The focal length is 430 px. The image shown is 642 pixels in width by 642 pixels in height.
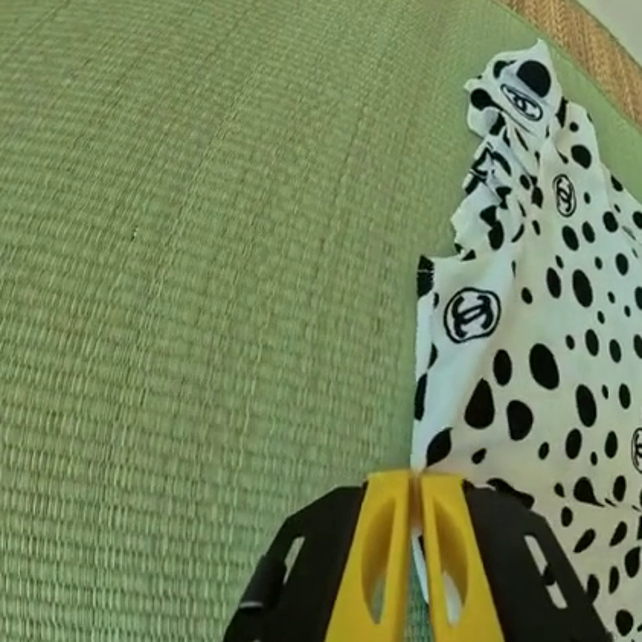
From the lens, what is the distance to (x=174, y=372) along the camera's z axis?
0.170 meters

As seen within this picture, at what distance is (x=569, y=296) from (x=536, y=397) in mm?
95

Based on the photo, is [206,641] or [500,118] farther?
[500,118]

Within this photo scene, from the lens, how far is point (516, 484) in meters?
0.208

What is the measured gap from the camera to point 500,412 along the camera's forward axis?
22.0 cm

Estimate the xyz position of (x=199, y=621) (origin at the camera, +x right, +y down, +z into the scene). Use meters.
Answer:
(-0.053, 0.107, 0.136)

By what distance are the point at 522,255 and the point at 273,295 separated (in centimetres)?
16.2

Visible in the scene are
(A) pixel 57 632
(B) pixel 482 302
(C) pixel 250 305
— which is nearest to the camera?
(A) pixel 57 632

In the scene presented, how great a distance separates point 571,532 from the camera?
0.694 ft

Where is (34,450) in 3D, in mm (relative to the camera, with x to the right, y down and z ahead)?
(-108, 36, 141)

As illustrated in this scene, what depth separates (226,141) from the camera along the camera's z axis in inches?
8.56

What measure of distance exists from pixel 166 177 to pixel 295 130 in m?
0.073

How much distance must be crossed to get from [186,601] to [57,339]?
11.2cm

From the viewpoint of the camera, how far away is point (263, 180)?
217mm

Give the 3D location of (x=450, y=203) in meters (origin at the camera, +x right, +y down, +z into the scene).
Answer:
(0.074, -0.075, 0.261)

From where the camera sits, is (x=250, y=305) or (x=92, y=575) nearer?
(x=92, y=575)

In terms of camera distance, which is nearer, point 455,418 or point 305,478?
point 305,478

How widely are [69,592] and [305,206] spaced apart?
0.194 m

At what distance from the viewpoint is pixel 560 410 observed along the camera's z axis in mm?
244

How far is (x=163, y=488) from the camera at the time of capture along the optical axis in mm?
152

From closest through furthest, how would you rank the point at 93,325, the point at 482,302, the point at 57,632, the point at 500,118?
the point at 57,632 < the point at 93,325 < the point at 482,302 < the point at 500,118

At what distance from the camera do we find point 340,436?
18.5cm

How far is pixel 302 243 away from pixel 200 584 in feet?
0.508
